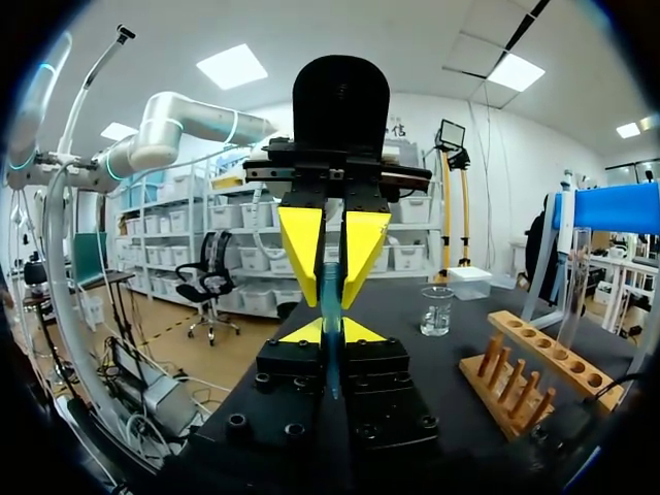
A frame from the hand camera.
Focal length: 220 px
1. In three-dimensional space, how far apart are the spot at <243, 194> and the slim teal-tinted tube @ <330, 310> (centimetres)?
It's about 243.3 cm.
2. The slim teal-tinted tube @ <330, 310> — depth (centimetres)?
It's 10.2 cm away.
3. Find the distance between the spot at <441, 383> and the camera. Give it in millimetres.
About 217 mm from the camera.
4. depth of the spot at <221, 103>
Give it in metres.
It's about 2.171 m away.
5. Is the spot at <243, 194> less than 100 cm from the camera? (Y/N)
N
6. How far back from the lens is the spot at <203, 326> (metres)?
Looks like 1.797 m.
